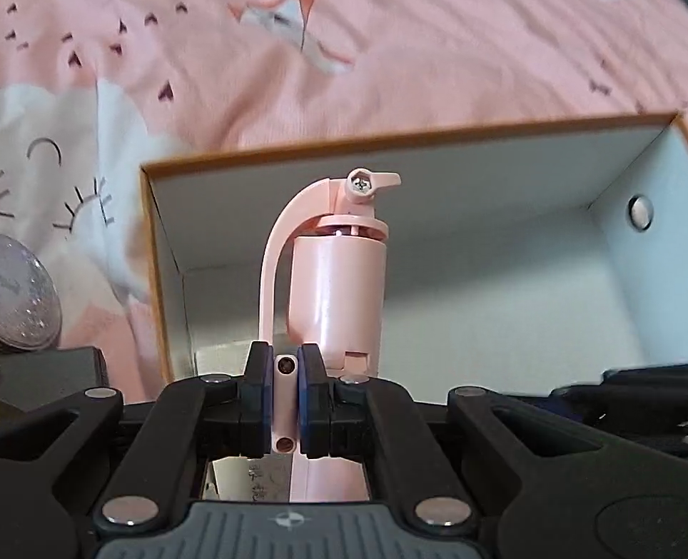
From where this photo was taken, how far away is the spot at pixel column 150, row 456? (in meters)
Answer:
Approximately 0.074 meters
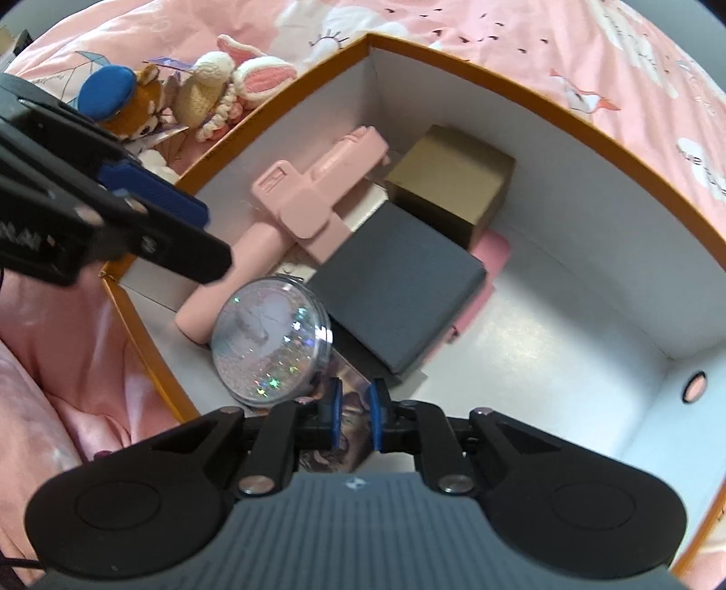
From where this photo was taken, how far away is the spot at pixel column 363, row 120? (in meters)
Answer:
Approximately 0.218 meters
